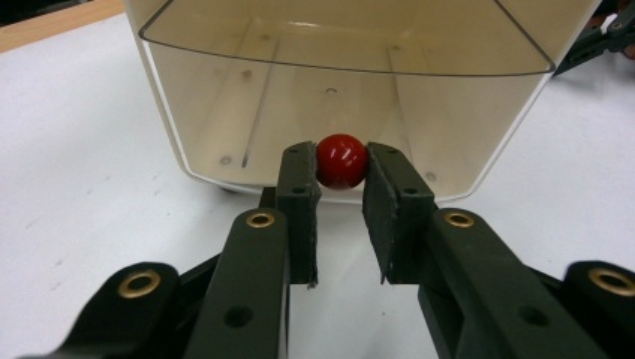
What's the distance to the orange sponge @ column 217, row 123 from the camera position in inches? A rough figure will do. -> I can't find the orange sponge in this picture.
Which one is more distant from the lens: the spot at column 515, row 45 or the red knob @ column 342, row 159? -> The spot at column 515, row 45
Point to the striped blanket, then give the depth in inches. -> I can't answer that: there isn't a striped blanket in the photo.
